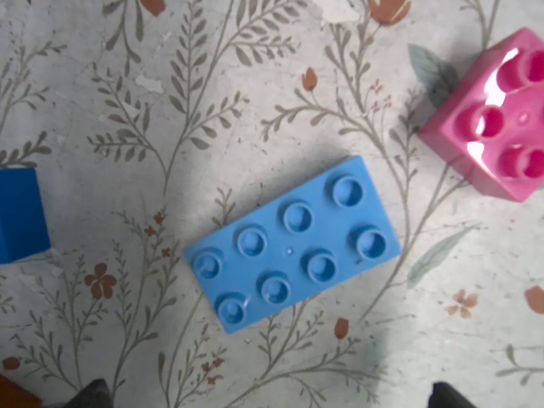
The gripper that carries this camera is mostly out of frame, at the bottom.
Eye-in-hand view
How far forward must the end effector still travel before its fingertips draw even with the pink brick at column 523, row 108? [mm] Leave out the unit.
25
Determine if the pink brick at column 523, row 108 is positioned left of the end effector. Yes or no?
no
